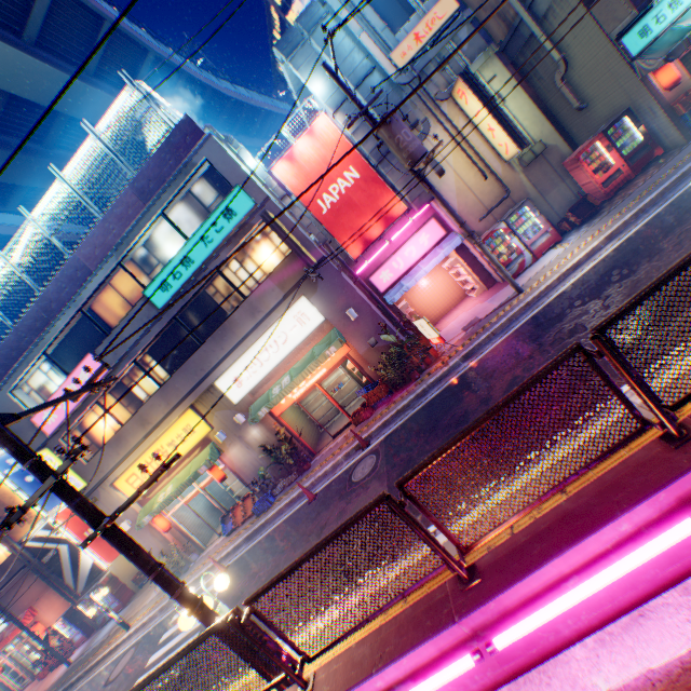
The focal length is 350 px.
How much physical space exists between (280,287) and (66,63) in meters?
20.1

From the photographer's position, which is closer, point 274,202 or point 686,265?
point 686,265

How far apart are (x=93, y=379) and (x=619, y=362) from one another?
25.6ft

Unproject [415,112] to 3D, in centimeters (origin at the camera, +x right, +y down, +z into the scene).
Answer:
(270, -903, 1341)

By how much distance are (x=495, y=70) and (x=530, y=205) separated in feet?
17.3

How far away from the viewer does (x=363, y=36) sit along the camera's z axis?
1280cm

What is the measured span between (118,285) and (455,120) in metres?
15.3

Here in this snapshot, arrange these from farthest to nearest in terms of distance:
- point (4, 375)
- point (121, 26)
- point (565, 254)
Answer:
1. point (121, 26)
2. point (4, 375)
3. point (565, 254)

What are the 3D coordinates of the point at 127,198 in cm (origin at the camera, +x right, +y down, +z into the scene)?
(-831, -563, 1320)

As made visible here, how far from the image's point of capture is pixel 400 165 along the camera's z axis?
44.4ft

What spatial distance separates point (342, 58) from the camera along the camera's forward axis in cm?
1294

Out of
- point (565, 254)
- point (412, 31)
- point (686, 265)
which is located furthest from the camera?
point (412, 31)

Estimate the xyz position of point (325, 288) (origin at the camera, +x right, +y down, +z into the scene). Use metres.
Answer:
(-0.77, -2.20, 13.40)

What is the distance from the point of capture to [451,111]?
13438 mm

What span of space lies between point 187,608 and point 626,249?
1261cm

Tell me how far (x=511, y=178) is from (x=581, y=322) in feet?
27.0

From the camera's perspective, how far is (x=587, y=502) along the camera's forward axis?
342 cm

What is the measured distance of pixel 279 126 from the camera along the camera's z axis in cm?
4241

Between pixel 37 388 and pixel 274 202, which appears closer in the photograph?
pixel 274 202

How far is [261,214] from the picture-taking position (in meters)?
12.2

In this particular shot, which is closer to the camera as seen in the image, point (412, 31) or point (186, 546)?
point (412, 31)

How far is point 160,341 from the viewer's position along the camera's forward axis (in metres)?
15.0

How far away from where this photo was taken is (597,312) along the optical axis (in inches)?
320
